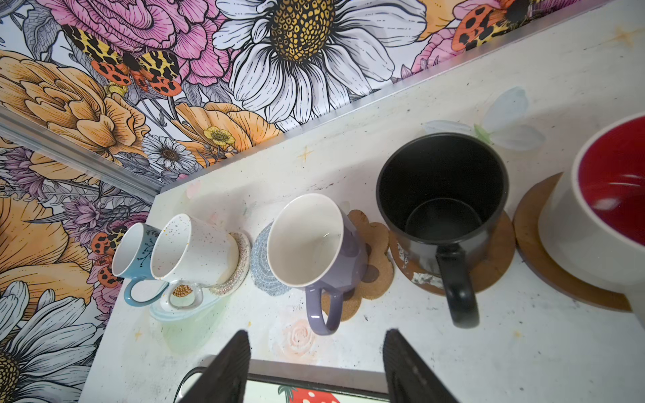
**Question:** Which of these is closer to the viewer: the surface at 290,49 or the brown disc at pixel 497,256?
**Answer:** The brown disc at pixel 497,256

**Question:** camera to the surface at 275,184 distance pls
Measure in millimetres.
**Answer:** 411 millimetres

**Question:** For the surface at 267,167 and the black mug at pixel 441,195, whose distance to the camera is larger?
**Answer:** The surface at 267,167

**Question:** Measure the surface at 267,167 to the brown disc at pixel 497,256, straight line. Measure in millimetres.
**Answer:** 372 millimetres

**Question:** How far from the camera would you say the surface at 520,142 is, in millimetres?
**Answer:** 236 millimetres

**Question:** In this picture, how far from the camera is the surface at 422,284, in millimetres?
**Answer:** 224 millimetres

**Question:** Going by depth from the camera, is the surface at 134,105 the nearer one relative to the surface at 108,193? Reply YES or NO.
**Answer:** YES

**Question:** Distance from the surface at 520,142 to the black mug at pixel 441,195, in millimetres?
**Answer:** 101 millimetres

